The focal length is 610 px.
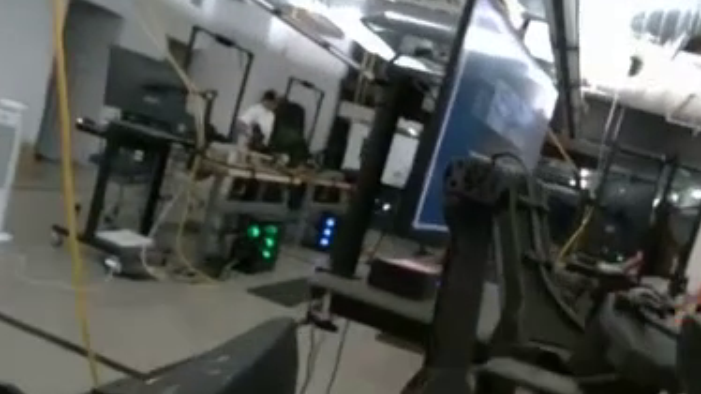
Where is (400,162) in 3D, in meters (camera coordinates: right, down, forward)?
(0.096, -0.065, 1.156)

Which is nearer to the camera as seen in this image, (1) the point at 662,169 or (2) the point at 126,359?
(2) the point at 126,359

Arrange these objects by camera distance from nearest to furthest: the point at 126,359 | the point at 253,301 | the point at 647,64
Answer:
1. the point at 126,359
2. the point at 253,301
3. the point at 647,64

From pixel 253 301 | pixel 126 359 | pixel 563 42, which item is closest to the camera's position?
pixel 126 359

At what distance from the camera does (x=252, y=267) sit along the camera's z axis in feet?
16.979

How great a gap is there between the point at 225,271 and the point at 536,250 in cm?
464.5

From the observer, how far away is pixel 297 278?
5.309 metres

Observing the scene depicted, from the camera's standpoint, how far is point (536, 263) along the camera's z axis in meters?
0.517

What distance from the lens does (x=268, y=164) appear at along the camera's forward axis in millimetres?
5353

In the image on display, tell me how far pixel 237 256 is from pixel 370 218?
4.087 metres

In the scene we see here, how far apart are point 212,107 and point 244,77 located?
0.648m

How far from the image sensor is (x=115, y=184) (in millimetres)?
4848

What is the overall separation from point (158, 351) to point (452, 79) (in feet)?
8.618

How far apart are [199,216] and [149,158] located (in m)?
0.573

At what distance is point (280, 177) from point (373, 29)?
152.3cm

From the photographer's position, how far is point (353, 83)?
5.446 metres

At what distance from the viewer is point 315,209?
18.206ft

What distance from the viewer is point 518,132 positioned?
133.4 centimetres

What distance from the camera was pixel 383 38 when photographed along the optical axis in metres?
5.401

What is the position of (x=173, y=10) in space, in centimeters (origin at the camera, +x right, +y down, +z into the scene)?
(-152.8, -162.8, 573.6)

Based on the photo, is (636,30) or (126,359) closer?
(126,359)

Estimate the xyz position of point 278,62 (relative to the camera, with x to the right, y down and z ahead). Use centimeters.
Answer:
(-60.6, -116.0, 553.9)

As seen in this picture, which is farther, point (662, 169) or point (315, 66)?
point (315, 66)
